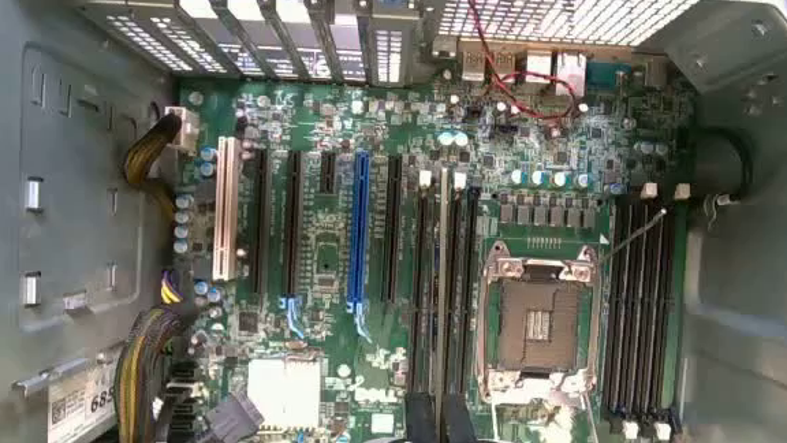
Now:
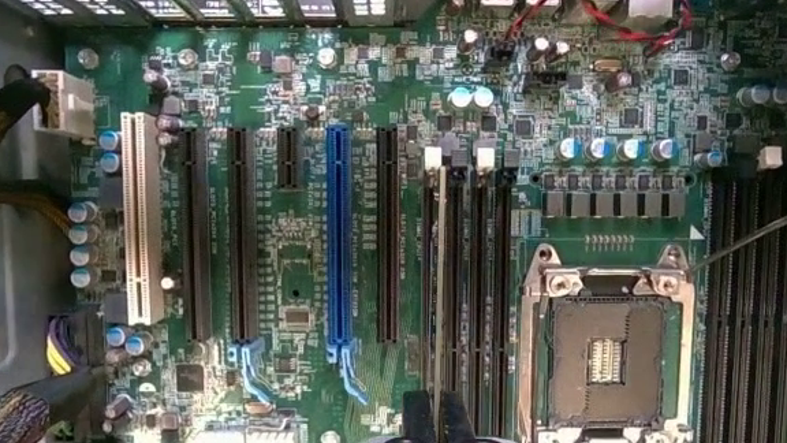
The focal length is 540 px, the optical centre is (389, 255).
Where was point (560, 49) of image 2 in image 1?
[513, 111]
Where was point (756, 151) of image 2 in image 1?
[641, 185]
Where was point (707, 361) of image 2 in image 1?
[608, 328]
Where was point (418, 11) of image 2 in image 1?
[421, 80]
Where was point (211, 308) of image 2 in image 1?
[267, 272]
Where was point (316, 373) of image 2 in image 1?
[336, 323]
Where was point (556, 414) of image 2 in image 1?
[502, 360]
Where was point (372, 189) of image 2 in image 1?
[383, 197]
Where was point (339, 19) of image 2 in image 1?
[367, 82]
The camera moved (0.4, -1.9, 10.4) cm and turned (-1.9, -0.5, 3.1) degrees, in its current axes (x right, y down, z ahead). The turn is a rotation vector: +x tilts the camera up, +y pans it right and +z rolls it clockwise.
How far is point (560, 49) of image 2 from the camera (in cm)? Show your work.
Same point in image 1: (513, 111)
Lens distortion: small
With the camera's turn undone = (513, 111) rotated by (1.9, 0.5, -3.1) degrees = (511, 85)
Disparity in x = 511 - 560 = -49 px
Pixels from centre = 511 - 389 = 122 px
Depth = (focal length × move right - pixels from centre × move ahead) / disparity = (540 × 0.4 - 122 × 10.4) / (-49) = (216 - 1268.8) / (-49) = -1052.8 / (-49) = 21.5 cm
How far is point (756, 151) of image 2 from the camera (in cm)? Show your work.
Same point in image 1: (641, 185)
Lens distortion: small
With the camera's turn undone = (641, 185) rotated by (1.9, 0.5, -3.1) degrees = (643, 153)
Disparity in x = 643 - 756 = -113 px
Pixels from centre = 643 - 389 = 254 px
Depth = (focal length × move right - pixels from centre × move ahead) / disparity = (540 × 0.4 - 254 × 10.4) / (-113) = (216 - 2641.6) / (-113) = -2425.6 / (-113) = 21.5 cm
